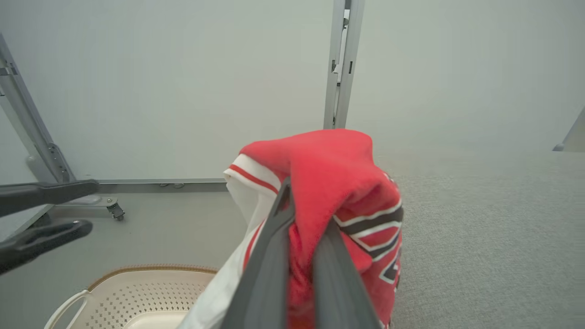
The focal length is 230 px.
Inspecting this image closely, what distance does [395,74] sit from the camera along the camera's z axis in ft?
2.289

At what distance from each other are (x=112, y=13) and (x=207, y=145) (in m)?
0.443

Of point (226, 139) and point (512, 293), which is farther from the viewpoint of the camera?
point (226, 139)

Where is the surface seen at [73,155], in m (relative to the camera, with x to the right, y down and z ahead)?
(-0.787, -0.036, 0.775)

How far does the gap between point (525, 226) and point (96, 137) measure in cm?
109.5

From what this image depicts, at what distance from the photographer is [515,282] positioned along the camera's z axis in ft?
0.714

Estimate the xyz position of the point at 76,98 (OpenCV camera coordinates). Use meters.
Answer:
(-0.685, -0.210, 0.680)

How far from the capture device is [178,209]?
2.686 ft

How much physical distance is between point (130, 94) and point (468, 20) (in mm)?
1039

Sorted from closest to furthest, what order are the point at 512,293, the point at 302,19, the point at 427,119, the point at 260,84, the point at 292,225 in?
the point at 292,225
the point at 512,293
the point at 302,19
the point at 260,84
the point at 427,119

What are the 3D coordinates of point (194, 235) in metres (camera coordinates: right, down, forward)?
(-0.313, 0.228, 0.718)

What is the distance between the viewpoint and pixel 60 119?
2.328ft

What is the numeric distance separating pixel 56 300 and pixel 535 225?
0.981 m

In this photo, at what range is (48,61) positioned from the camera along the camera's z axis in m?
0.621

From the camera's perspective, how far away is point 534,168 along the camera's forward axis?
0.389m

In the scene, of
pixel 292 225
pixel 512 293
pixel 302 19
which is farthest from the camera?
pixel 302 19

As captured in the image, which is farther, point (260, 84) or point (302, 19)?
point (260, 84)

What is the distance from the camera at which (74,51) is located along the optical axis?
24.17 inches

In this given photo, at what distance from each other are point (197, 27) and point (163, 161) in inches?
18.34

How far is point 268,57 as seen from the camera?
660 mm

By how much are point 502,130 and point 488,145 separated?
3.23 inches

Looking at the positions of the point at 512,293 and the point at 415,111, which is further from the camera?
the point at 415,111

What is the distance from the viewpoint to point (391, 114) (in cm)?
76.2
